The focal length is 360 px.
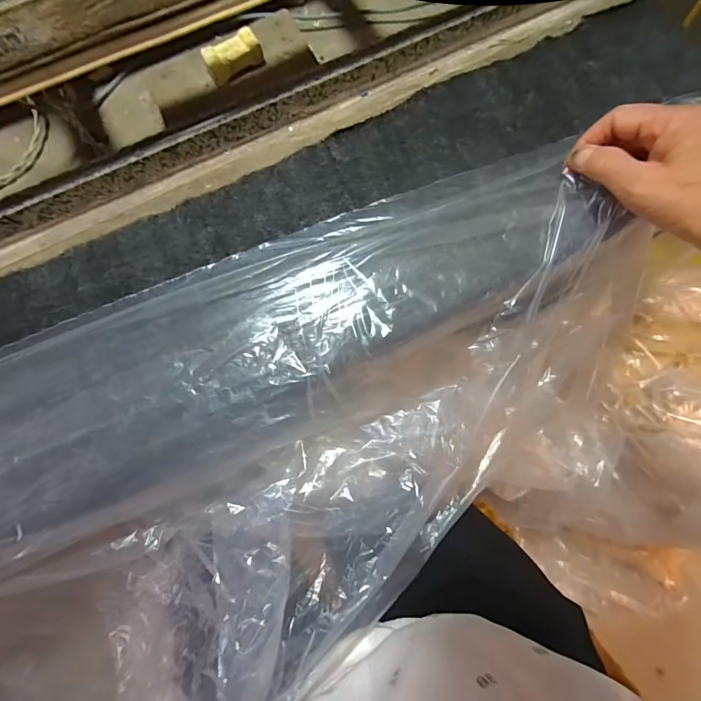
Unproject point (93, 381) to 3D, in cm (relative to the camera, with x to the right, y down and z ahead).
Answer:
(-20.4, 2.4, 28.5)

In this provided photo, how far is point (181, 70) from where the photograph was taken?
0.319 m

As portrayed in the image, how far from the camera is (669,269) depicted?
2.021ft

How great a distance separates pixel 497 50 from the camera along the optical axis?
13.36 inches

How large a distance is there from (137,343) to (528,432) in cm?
50.6

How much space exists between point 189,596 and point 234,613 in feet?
0.204

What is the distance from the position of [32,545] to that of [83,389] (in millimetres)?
119

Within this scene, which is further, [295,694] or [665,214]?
[295,694]

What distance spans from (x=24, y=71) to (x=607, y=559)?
1.166 meters

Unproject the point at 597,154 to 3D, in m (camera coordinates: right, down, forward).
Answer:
(0.185, -0.146, 0.270)

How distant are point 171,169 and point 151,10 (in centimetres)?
11.2

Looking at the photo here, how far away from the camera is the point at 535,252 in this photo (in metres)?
0.301

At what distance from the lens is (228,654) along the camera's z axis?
29.1 cm

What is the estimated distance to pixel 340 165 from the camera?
319mm

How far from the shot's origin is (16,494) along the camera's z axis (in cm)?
26.5

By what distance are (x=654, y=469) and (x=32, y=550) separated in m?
0.824

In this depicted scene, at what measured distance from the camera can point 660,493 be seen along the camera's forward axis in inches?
24.47

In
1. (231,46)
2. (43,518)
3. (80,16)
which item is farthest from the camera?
(231,46)

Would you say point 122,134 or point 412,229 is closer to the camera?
point 412,229

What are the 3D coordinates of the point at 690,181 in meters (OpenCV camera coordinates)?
(0.216, -0.107, 0.228)

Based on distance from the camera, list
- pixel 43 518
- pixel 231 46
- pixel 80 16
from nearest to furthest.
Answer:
pixel 80 16 → pixel 43 518 → pixel 231 46

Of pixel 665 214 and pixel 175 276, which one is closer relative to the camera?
pixel 665 214

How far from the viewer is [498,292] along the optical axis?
0.978 ft
